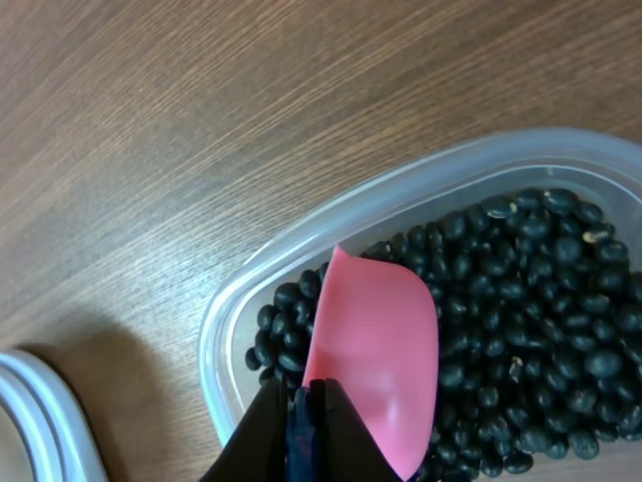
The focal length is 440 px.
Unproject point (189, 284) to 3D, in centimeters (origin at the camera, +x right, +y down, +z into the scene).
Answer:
(-7.7, 2.5, 25.1)

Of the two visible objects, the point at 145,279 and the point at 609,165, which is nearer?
the point at 609,165

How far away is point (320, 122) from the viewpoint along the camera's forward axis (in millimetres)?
212

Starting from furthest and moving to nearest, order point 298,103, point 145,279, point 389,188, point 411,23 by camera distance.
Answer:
point 145,279 → point 298,103 → point 411,23 → point 389,188

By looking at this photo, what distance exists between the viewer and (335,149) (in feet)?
0.689

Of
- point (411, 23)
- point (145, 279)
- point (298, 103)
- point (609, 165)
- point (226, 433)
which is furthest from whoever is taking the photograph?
point (145, 279)

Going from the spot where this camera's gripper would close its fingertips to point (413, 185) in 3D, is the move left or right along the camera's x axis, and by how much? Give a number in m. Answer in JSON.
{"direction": "right", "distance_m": 0.031}

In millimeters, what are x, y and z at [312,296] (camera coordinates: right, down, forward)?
(-3, 20, 159)

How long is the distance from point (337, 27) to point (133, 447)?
28.2 cm

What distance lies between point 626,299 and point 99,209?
27.9 cm

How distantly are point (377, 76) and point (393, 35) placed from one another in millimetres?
19

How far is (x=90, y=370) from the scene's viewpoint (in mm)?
291

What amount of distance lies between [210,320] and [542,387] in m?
0.118

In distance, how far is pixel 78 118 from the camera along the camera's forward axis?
27.7cm

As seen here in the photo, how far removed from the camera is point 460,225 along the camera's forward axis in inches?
6.40

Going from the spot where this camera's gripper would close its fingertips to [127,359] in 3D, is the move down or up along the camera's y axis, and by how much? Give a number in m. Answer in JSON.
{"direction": "down", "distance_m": 0.042}

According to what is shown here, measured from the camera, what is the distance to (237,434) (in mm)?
67

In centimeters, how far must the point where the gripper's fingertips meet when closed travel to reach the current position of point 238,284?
6.3

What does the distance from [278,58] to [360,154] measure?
0.066 meters

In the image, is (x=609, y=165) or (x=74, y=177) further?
(x=74, y=177)

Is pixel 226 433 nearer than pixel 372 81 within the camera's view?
Yes

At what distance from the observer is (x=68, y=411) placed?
0.922ft

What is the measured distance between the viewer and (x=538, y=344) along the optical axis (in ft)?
0.504

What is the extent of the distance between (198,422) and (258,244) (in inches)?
4.60

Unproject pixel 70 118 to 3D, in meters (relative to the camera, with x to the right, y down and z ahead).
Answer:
(-0.168, -0.082, 0.281)

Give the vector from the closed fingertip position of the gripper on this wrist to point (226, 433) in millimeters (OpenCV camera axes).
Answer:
(-30, 35, 61)

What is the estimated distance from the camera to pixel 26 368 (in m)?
0.288
